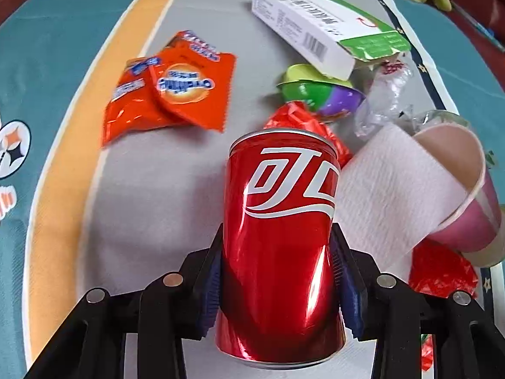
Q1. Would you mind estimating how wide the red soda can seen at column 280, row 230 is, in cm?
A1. 4.1 cm

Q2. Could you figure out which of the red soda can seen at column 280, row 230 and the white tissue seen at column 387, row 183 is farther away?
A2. the white tissue

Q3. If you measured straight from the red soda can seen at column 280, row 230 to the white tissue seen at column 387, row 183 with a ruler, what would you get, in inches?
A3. 3.1 in

